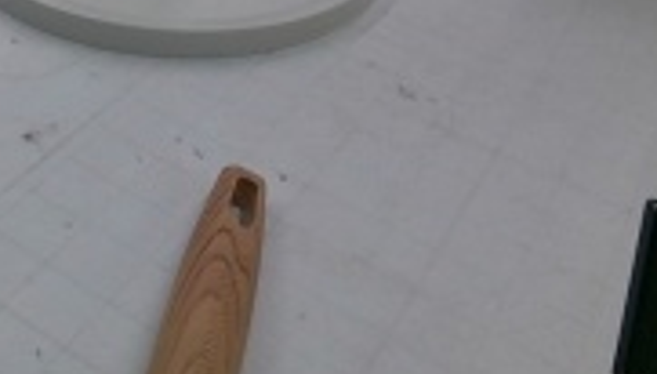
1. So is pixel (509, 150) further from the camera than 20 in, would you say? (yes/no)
No
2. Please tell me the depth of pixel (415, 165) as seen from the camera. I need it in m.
0.291 m
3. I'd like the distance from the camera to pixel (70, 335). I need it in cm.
20.9 cm
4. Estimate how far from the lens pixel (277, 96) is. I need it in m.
0.304 m
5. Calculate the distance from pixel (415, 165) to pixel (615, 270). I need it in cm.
7.1 cm
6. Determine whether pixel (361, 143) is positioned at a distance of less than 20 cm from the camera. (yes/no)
No
